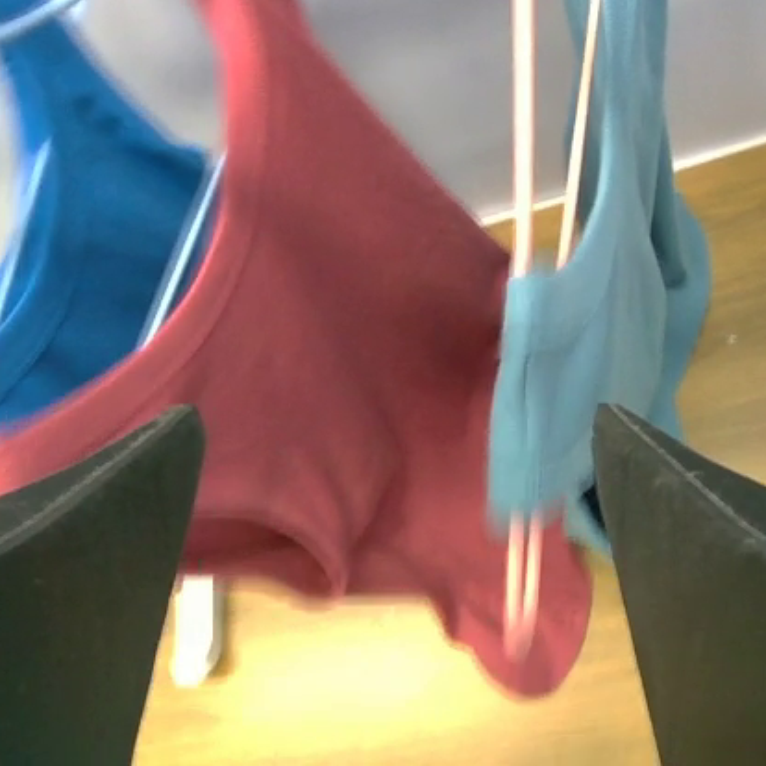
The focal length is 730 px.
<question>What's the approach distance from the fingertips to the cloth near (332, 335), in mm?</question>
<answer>The cloth near (332, 335) is 179 mm ahead.</answer>
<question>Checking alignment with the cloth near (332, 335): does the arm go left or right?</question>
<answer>Should be left.</answer>
